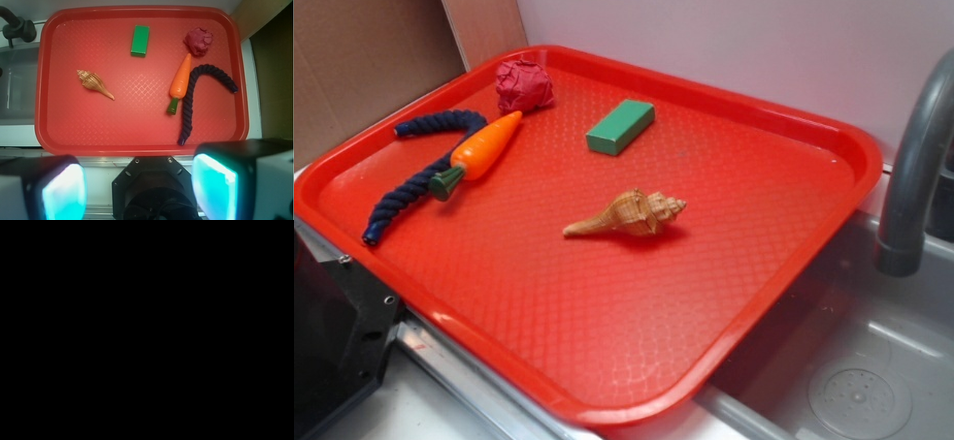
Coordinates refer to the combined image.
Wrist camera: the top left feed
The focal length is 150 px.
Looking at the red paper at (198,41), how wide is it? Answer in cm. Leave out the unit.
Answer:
4.9
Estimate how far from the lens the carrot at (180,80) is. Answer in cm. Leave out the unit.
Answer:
28.1
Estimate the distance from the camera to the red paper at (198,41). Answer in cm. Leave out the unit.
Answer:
27.4
